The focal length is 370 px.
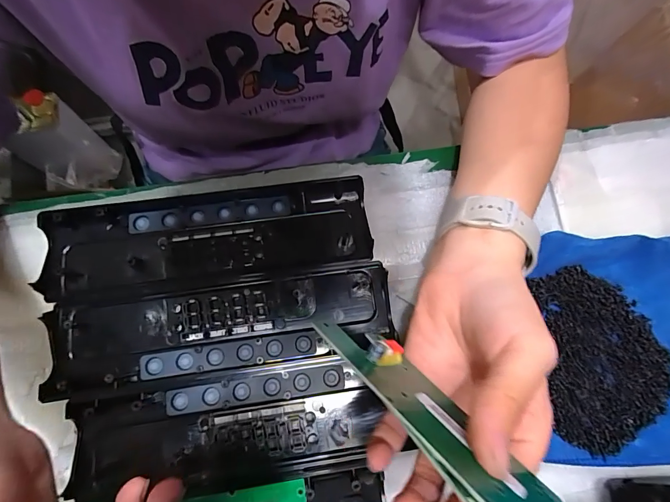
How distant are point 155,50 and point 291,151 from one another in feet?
0.640

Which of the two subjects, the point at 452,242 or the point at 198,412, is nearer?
the point at 452,242

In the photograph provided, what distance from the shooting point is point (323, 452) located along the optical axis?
256mm

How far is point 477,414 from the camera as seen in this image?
140 mm

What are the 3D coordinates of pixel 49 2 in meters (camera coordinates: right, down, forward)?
(-0.155, -0.135, 0.199)

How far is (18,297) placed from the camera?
28.3 cm

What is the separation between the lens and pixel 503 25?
0.264 meters

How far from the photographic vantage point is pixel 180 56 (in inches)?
9.08

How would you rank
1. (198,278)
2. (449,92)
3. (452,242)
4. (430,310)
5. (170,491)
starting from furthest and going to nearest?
1. (449,92)
2. (198,278)
3. (452,242)
4. (430,310)
5. (170,491)

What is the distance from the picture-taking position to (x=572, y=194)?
30.8cm

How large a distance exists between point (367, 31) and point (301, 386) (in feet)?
0.838

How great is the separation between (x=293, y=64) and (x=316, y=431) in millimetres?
265

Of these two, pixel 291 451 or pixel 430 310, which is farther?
pixel 291 451

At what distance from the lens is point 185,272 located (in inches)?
11.20

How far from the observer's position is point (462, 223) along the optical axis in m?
0.225

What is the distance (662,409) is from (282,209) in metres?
0.322

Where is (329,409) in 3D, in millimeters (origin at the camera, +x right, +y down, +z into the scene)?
(-4, 115, 265)

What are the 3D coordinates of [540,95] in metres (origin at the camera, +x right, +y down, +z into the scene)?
(0.149, -0.114, 0.266)

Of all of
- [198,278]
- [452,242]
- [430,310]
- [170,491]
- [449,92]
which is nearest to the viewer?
[170,491]

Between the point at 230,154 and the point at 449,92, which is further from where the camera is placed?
the point at 449,92

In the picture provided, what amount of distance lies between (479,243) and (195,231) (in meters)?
0.211

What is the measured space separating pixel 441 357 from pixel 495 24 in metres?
0.240

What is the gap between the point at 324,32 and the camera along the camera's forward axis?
0.249 m
